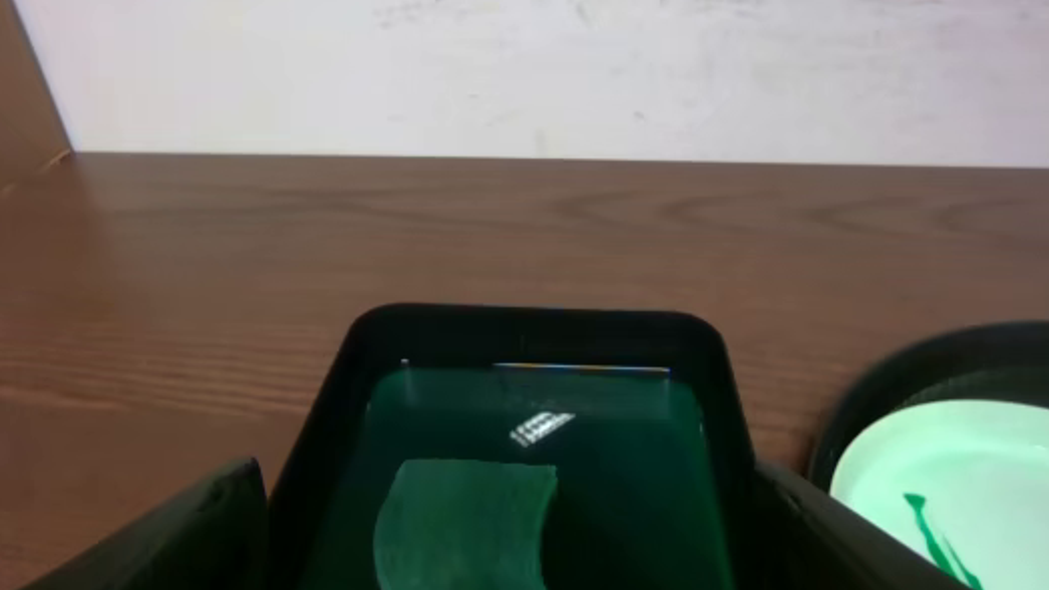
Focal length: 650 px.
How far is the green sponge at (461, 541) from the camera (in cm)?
26.6
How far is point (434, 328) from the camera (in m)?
0.353
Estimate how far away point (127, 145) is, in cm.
63.7
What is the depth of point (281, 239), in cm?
49.8
